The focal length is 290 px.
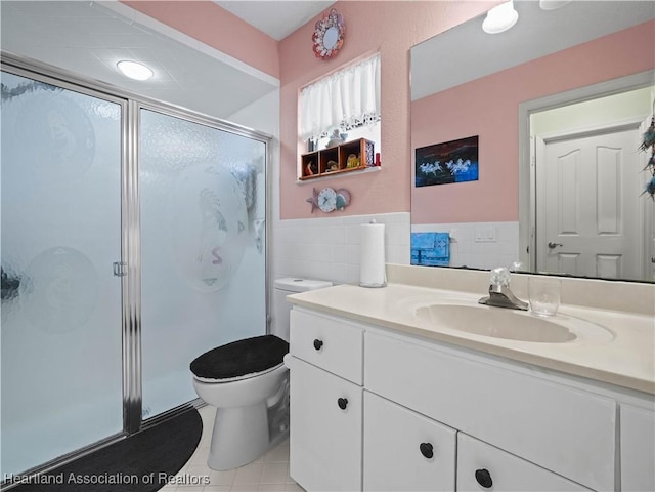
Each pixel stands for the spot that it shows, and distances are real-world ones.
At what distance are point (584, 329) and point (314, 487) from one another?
103 centimetres

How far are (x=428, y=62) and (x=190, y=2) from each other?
4.61 feet

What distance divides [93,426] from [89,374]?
0.86 feet

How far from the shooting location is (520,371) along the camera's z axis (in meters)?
0.62

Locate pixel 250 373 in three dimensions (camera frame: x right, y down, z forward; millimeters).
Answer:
(-343, 565, 1294)

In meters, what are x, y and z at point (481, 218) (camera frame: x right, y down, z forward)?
(0.64, -0.11, 1.20)

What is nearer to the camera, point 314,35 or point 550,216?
point 550,216

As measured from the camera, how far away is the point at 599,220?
96 cm

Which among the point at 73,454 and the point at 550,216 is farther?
the point at 73,454

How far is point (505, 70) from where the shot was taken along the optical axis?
1149 millimetres

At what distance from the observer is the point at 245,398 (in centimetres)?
129

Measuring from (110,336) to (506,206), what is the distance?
196cm

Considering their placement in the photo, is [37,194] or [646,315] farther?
[37,194]

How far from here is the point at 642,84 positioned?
0.90 m

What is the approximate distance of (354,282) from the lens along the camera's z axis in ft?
5.41

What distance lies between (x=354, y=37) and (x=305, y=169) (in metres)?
0.79

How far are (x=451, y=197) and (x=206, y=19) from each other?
1.77 metres

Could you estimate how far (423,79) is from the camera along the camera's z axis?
1378 millimetres

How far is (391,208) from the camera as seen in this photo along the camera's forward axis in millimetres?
1519

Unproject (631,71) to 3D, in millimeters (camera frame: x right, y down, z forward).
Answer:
(955, -548, 916)

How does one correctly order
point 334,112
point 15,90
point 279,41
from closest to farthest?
1. point 15,90
2. point 334,112
3. point 279,41

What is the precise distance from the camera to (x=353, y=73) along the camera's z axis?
5.51 ft

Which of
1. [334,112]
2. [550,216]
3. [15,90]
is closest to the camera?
[550,216]
